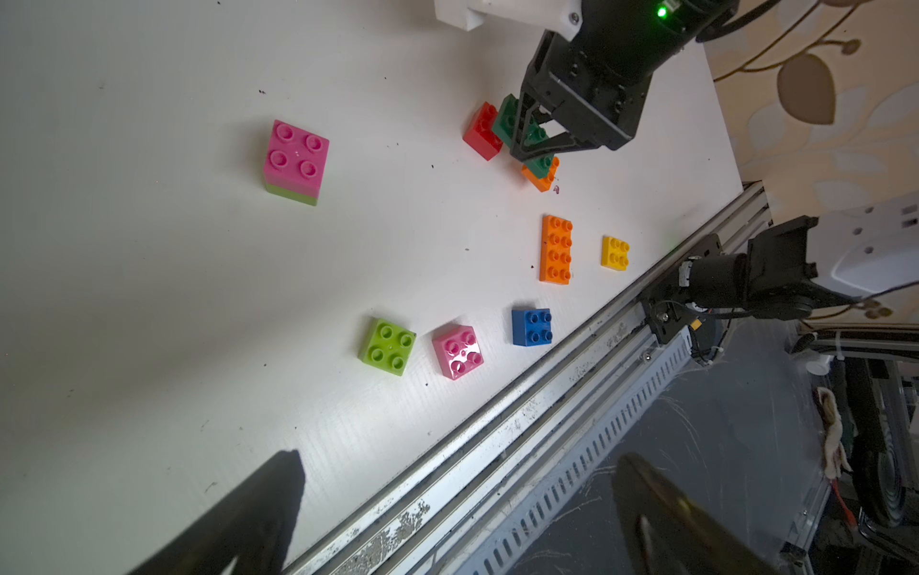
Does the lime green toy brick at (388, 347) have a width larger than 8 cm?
no
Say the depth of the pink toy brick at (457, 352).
Estimated at 25.9 cm.
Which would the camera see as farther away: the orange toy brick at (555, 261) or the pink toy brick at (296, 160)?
That's the orange toy brick.
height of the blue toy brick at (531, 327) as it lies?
Its top is 1.9 cm up.
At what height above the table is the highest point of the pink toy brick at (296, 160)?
Its top is 3.9 cm up.
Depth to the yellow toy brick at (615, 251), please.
I'd estimate 36.7 cm.
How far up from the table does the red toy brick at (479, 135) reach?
I'd say 1.6 cm.
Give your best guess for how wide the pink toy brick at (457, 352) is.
Looks like 3.5 cm.
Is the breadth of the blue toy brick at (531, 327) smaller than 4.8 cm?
yes
